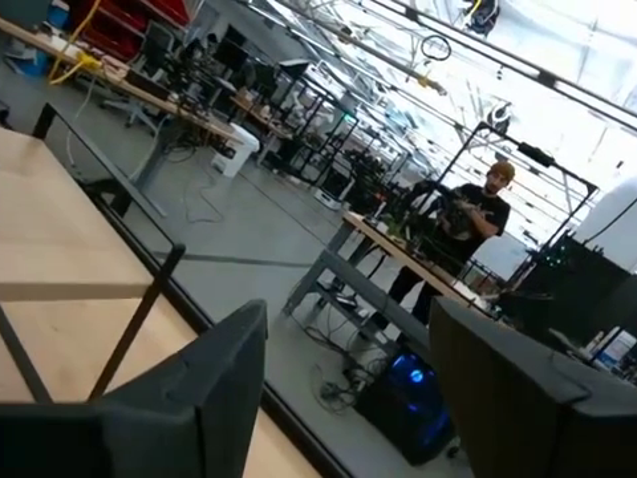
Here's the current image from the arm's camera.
Report the depth value at the spot at pixel (82, 379). Answer in m. Reply in plain English.
Answer: 0.36 m.
Relative to the camera, is the spot at pixel (532, 280) farther off than the spot at pixel (604, 417)? Yes or no?
Answer: yes
How far does the camera sit from the spot at pixel (564, 272) in m? Reply in plain English.
Answer: Close to 2.63 m.
